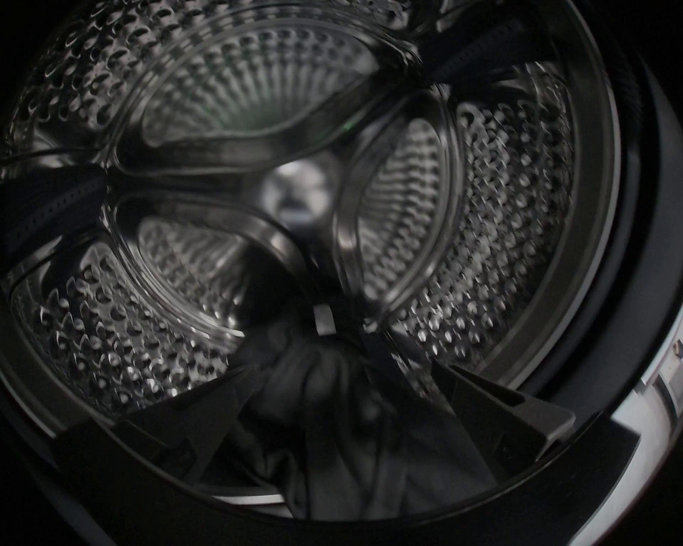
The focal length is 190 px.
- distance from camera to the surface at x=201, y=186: 15.7 centimeters
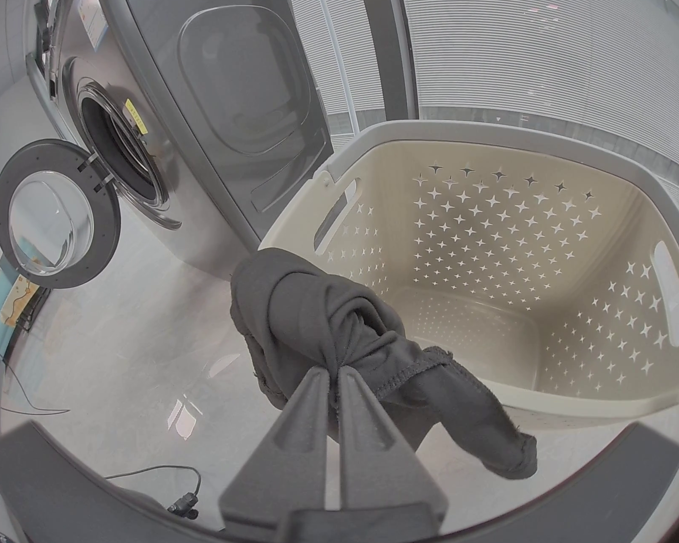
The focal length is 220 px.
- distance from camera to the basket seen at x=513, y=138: 18.4 centimeters
